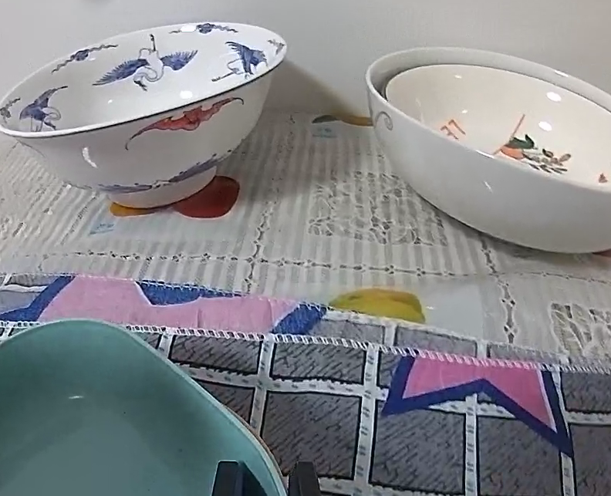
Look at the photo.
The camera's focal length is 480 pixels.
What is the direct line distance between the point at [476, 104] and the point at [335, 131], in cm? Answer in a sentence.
The point at [335, 131] lies at a distance from the point at [476, 104] of about 10.9 centimetres.

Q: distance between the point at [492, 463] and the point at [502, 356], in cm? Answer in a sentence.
Measured point to point, the point at [492, 463] and the point at [502, 356] are 5.1 centimetres apart.

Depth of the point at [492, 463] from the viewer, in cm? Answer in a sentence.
From the viewpoint of this photo, the point at [492, 463] is 15.4 centimetres away.

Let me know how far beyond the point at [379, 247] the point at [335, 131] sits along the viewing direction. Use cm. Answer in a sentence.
The distance from the camera to the point at [335, 131] minus the distance to the point at [379, 247] comes out to 10.7 centimetres.

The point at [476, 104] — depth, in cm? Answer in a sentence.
The distance from the camera to the point at [476, 104] is 32.9 centimetres.

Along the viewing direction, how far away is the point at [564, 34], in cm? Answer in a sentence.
The estimated depth of the point at [564, 34] from the camera is 31.6 centimetres.

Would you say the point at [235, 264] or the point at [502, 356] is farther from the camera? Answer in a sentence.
Looking at the point at [235, 264] and the point at [502, 356], the one further back is the point at [235, 264].

